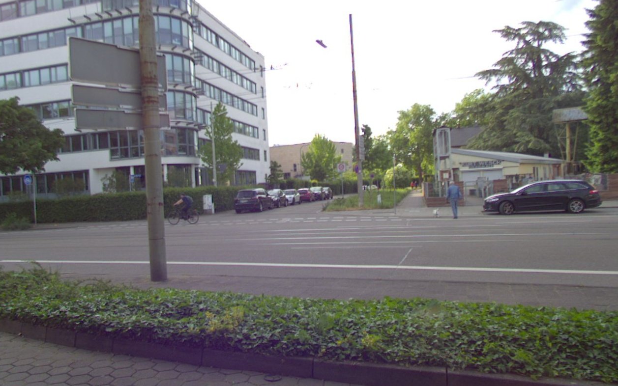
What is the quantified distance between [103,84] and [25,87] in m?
40.7

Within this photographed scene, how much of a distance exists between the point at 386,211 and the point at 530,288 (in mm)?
21547

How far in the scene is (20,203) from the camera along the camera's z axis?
131 ft

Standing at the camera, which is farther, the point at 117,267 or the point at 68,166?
the point at 68,166

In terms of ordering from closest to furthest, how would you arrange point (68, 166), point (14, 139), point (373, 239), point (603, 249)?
point (603, 249), point (373, 239), point (14, 139), point (68, 166)

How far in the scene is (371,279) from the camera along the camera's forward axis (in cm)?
943

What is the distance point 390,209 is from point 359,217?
4332 mm

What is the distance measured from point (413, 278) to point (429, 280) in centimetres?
32

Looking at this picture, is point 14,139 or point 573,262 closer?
point 573,262

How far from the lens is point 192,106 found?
139ft

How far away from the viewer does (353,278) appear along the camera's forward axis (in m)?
9.63

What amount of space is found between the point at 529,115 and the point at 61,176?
6367 cm

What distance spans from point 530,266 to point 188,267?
7336 millimetres

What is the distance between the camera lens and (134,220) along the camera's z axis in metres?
31.2

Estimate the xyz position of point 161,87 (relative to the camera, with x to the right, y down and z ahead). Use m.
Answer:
(-2.97, -2.06, 9.58)

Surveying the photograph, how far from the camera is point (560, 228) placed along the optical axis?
52.5 feet

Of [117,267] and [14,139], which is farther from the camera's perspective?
[14,139]

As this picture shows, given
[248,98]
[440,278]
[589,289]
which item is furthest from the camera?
[248,98]

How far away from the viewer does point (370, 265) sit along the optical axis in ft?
35.8

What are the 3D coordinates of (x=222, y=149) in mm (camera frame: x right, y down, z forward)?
(-7380, -3602, 40923)

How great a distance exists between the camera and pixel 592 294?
23.6ft

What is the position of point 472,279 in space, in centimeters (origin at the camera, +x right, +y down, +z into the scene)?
(285, 148, 905)

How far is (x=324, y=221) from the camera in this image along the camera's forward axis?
24.6 metres
